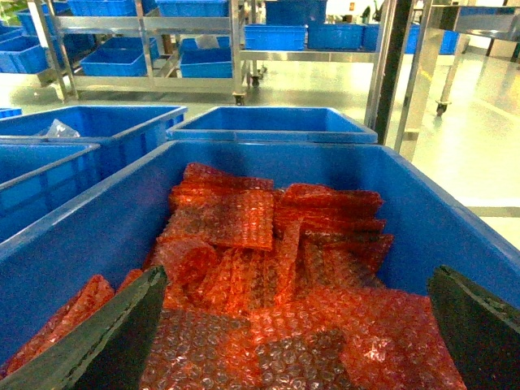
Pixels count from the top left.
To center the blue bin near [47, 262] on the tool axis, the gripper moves 168 mm to the left and 84 mm down.
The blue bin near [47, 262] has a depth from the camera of 234 mm.
